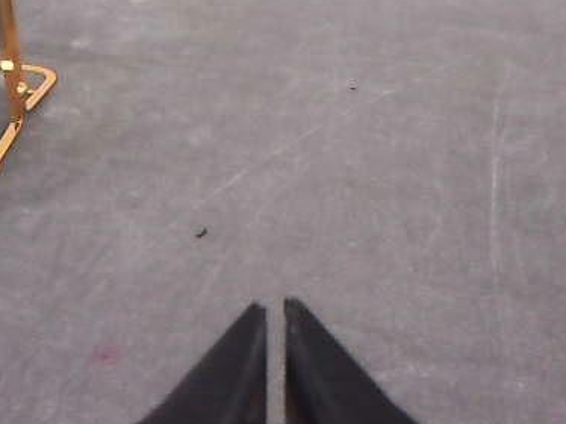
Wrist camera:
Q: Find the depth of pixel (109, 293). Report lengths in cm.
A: 27.9 cm
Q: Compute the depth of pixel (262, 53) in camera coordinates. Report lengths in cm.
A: 47.5 cm
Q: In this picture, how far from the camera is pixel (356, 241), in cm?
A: 32.4 cm
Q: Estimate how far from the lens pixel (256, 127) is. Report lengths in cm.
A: 39.5 cm
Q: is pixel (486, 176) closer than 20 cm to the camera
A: no
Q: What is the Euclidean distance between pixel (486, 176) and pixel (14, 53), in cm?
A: 25.9 cm
